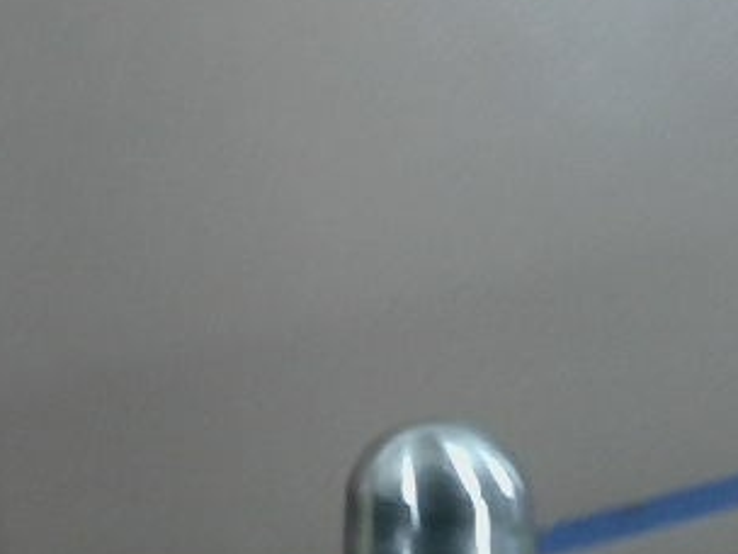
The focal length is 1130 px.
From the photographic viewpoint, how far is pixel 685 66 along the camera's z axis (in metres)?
0.406

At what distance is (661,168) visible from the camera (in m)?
0.394

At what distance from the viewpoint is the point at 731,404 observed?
37.5cm

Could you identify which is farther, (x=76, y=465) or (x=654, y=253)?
(x=654, y=253)

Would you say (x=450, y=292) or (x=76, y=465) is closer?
(x=76, y=465)

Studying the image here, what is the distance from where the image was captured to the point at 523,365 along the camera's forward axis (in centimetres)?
36.8

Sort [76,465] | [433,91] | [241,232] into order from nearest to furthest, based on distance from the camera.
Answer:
1. [76,465]
2. [241,232]
3. [433,91]

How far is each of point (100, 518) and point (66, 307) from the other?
65mm

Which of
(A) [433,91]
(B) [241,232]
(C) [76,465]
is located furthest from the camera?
(A) [433,91]

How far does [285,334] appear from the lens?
35.8 cm

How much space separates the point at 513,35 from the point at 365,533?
28.3 centimetres

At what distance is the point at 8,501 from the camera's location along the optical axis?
1.093ft

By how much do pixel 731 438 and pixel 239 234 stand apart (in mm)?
173

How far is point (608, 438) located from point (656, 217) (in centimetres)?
7.9

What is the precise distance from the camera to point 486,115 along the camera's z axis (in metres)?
0.389

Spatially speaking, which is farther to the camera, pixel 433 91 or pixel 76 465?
pixel 433 91

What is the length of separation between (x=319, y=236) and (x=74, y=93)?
0.093 m

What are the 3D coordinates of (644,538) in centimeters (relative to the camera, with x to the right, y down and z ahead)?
(8.6, 8.1, 35.9)

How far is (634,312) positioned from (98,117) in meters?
0.189

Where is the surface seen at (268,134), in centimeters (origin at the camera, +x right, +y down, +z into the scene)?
(-3.4, -4.7, 37.4)

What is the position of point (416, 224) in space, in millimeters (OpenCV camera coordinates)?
(16, -17, 375)

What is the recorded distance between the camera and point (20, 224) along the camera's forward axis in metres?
0.354

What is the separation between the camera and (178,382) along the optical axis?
34.9 cm
